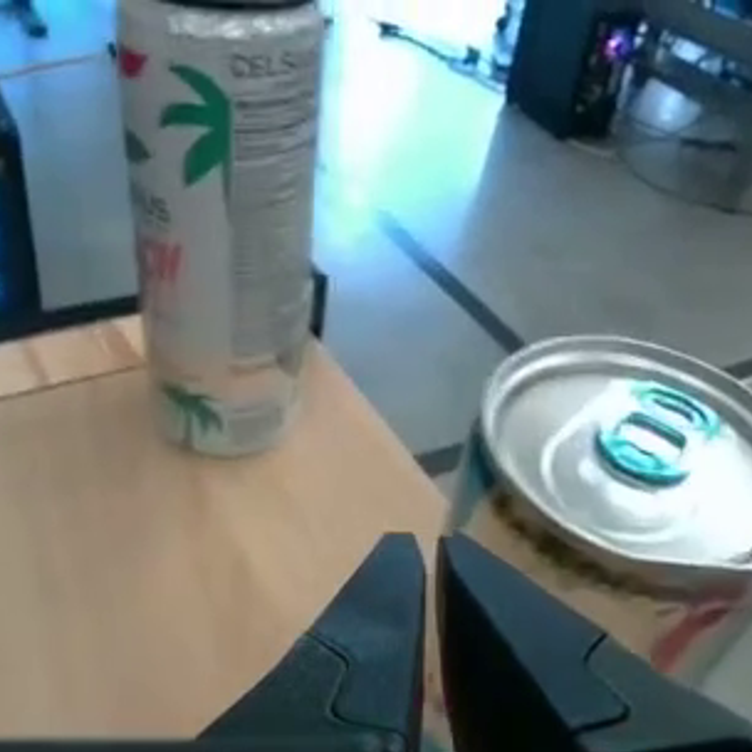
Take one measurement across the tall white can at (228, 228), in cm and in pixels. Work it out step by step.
Actual size ≈ 5.3 cm
Edge pixels: (134, 228), (312, 228)
Size in the image = 312 - 134 = 178 px
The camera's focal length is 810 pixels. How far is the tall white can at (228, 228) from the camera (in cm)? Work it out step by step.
Depth = focal length · actual size / size in the image = 810 · 5.3 / 178 = 24.1 cm
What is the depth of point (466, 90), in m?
3.444
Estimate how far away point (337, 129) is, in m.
3.009
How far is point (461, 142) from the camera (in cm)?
302.2
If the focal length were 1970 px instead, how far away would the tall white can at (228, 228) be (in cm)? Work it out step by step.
Depth = focal length · actual size / size in the image = 1970 · 5.3 / 178 = 58.7 cm
